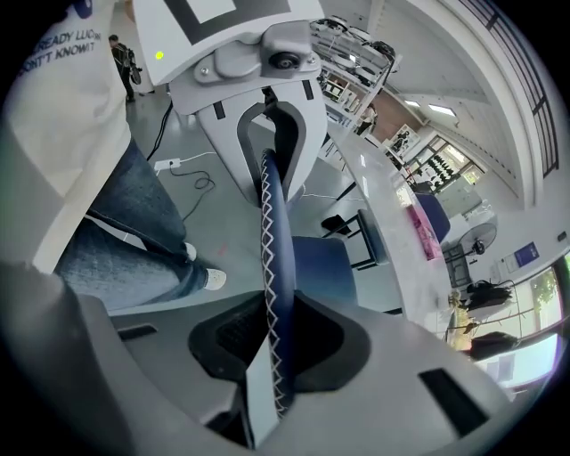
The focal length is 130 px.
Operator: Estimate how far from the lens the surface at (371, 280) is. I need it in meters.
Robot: Approximately 1.168 m.
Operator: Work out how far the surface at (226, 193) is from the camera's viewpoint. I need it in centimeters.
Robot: The surface at (226, 193) sits about 110.1 cm away.
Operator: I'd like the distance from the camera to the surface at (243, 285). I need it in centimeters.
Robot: 82.4 cm or so.
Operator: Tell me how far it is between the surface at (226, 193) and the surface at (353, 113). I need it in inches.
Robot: 74.2 in
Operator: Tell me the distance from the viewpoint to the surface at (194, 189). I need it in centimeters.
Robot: About 100.6 cm from the camera.
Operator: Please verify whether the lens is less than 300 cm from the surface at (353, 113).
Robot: yes
